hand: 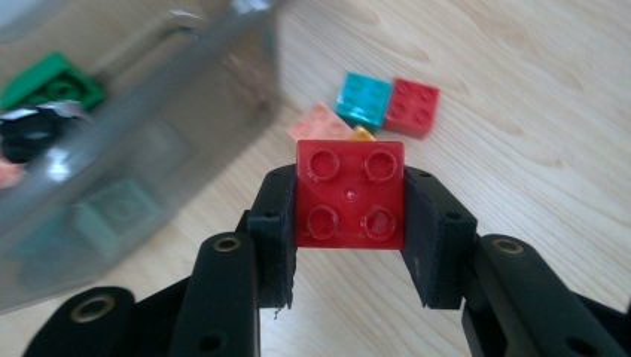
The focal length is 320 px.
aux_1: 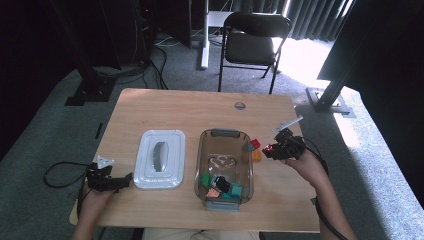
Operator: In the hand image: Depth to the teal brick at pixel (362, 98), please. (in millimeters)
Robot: 215 mm
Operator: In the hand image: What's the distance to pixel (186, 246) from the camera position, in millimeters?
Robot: 214 mm
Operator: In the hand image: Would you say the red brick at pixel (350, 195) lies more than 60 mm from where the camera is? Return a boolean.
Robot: True
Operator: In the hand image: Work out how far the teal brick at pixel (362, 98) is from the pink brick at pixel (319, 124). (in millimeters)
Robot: 34 mm
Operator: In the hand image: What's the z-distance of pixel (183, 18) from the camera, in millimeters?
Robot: 251 mm
